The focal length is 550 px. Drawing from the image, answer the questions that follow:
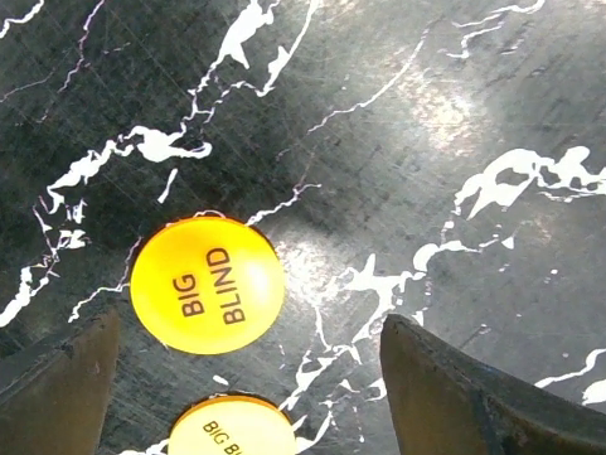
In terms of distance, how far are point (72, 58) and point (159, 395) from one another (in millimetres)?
115

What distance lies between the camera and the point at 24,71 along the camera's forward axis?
0.462 feet

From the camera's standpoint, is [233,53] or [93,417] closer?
[93,417]

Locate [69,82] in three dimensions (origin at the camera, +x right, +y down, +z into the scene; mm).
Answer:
(-63, -39, 144)

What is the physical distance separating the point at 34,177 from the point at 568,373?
20.2 cm

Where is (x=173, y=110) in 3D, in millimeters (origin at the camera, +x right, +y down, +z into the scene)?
(-36, -33, 152)

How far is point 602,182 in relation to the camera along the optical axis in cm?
18.3

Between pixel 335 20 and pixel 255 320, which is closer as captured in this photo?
pixel 335 20

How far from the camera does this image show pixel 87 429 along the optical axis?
0.12m

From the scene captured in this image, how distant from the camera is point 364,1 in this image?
5.89 inches

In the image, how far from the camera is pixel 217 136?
0.16 meters

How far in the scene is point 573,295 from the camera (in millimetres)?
200

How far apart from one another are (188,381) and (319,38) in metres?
0.12

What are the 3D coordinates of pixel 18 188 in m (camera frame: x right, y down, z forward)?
(-0.083, -0.011, 0.152)

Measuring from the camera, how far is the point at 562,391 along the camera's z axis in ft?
0.71

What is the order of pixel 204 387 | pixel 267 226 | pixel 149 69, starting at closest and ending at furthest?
pixel 149 69 < pixel 267 226 < pixel 204 387

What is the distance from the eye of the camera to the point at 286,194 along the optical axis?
167 mm

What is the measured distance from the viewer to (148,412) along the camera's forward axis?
0.19 m

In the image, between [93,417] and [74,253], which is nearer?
[93,417]

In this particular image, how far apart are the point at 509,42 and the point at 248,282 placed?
0.10 m

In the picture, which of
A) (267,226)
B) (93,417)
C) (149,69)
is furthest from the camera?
(267,226)

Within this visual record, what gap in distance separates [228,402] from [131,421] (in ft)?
0.12

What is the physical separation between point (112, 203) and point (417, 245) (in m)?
0.10
